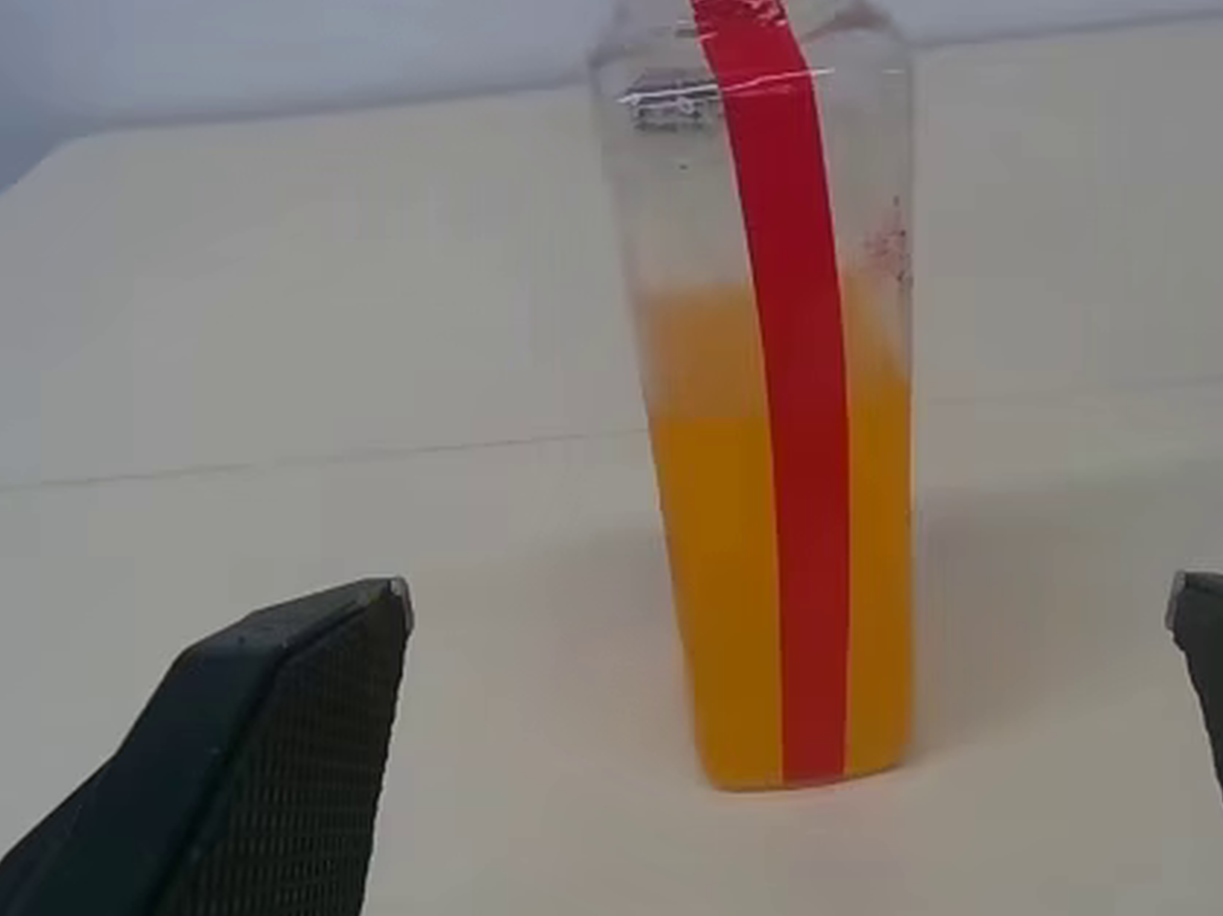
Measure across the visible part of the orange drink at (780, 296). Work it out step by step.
Actual span ≈ 4.0 cm
Edge pixels: (632, 306), (912, 288)
Span in pixels = sqrt((912 - 632)^2 + (306 - 288)^2) = 281 px
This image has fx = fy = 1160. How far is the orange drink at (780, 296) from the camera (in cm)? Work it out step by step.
Distance from the camera = focal length * actual span / span in pixels = 1160 * 4.0 / 281 = 16.5 cm
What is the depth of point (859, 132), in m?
0.149
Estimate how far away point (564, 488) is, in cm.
31.1
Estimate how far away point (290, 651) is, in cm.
7.8
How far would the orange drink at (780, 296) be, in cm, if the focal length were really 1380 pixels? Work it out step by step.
Distance from the camera = focal length * actual span / span in pixels = 1380 * 4.0 / 281 = 19.6 cm
